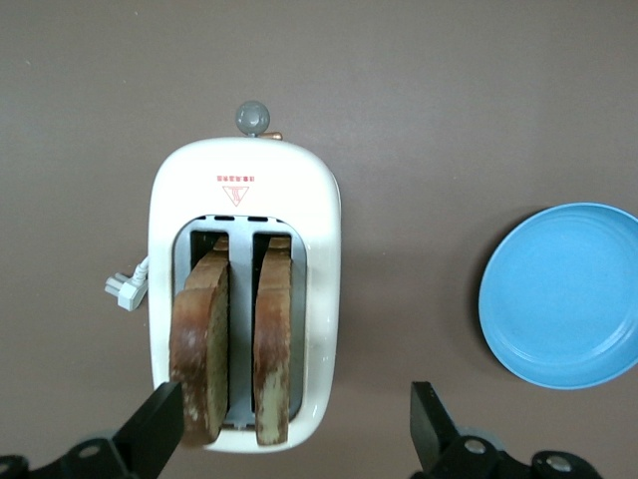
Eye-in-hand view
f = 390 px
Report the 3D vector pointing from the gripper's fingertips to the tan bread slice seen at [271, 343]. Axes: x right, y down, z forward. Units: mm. (-16, -11, 33)
